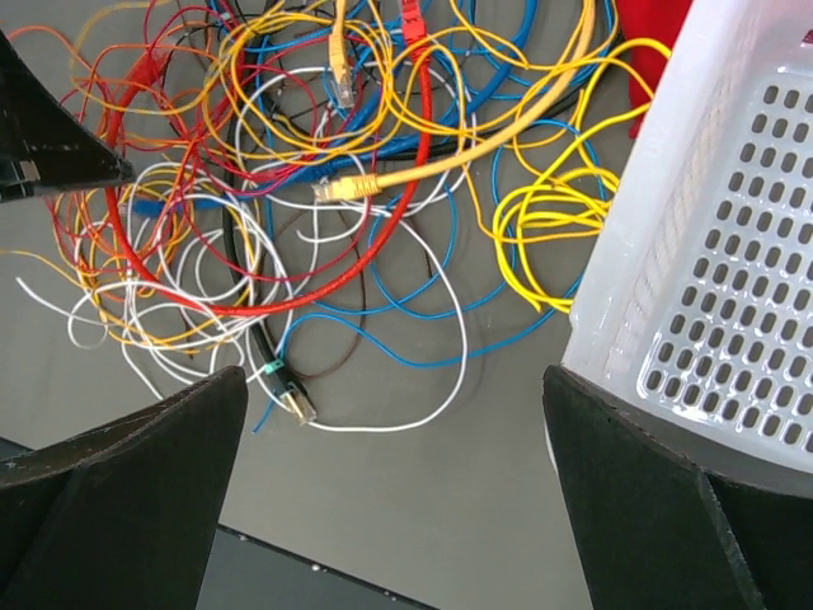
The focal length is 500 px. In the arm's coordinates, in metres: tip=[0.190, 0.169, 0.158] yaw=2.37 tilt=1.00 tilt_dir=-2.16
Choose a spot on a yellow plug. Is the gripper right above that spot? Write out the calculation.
Yellow plug: at (351, 188)
Spot straight below the gripper: (465, 369)
Gap right in the image ≈ -0.064 m
Gap up in the image ≈ 0.106 m
Image right, in the arm's axes = (cos(yaw), sin(yaw)) = (cos(2.37), sin(2.37)) = (-0.717, 0.697)
Image up, in the arm's axes = (-sin(yaw), cos(yaw)) = (-0.697, -0.717)
Move = gap right · image right + gap up · image up = -0.064 · (-0.717, 0.697) + 0.106 · (-0.697, -0.717) = (-0.028, -0.121) m
Goal = tip + move = (0.190, 0.169) + (-0.028, -0.121) = (0.162, 0.048) m
Length of the move = √((-0.028)² + (-0.121)²) = 0.124 m
Lined up (within 0.02 m)? 0.124 ≥ 0.02, so no
